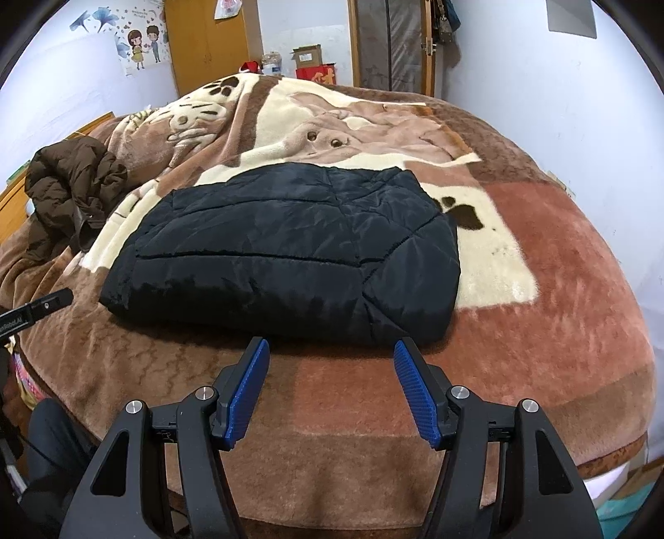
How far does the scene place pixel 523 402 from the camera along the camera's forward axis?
0.06 m

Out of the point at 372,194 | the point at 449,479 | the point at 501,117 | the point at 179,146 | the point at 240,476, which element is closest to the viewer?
the point at 449,479

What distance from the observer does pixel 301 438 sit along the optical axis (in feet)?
0.65

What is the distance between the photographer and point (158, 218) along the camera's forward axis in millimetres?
338

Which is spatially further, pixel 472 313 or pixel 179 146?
pixel 179 146

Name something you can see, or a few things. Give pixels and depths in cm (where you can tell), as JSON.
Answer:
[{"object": "wooden wardrobe", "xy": [208, 42]}, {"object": "blanket", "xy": [539, 290], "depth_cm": 25.8}]

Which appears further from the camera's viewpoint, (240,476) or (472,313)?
(472,313)

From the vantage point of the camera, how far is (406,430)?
0.624 feet

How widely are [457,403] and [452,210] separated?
400mm

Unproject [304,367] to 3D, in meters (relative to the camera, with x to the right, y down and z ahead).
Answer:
(-0.026, 0.092, 0.248)

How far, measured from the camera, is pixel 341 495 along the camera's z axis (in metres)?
0.16

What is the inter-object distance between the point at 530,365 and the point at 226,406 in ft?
0.96

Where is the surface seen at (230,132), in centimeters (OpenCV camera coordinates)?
(-30.8, -45.0, 65.2)

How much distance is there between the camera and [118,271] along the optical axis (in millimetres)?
284

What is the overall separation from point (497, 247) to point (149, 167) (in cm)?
92.9

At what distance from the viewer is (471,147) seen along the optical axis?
0.53 m

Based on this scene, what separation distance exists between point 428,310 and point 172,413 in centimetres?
22.1

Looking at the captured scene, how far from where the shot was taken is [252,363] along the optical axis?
92mm
